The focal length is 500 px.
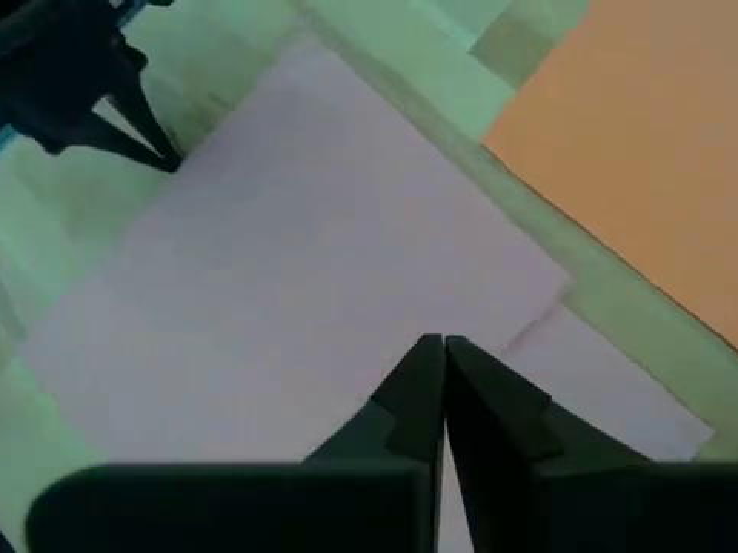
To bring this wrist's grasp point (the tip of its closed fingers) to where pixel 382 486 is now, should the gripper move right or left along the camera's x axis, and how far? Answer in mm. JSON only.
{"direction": "left", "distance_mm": 17}

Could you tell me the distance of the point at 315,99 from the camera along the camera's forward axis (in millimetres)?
318

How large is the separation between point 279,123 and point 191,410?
0.193 metres

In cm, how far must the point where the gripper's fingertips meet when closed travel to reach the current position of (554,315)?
18.2

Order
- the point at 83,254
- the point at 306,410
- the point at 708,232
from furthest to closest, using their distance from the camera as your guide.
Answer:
1. the point at 83,254
2. the point at 306,410
3. the point at 708,232

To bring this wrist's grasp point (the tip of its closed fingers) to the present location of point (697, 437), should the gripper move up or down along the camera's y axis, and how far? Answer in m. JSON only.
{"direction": "down", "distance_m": 0.065}

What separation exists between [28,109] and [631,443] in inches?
13.84

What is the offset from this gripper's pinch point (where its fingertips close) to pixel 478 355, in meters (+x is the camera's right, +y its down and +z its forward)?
(0.002, -0.005, -0.019)

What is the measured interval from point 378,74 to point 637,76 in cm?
14.9

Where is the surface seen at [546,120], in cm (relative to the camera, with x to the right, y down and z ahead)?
(10.1, -8.9, 27.6)

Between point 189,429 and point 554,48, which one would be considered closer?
point 554,48

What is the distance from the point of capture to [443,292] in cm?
28.6

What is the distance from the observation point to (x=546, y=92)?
0.277 m

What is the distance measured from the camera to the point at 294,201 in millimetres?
317

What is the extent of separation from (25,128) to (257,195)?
0.122 m

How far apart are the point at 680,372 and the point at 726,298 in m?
0.045

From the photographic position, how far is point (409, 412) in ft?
0.223

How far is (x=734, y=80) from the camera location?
0.816 feet

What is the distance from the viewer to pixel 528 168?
277 millimetres

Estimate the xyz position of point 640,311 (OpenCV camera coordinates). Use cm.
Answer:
(14.6, 1.9, 25.7)

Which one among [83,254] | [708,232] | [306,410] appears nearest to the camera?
[708,232]

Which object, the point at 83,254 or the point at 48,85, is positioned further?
the point at 83,254

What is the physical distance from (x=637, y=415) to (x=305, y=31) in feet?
0.995

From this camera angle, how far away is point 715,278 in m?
0.245

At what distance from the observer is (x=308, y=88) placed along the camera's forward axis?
320 mm

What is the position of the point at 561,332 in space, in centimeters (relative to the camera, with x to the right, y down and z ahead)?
(10.7, 3.1, 26.7)
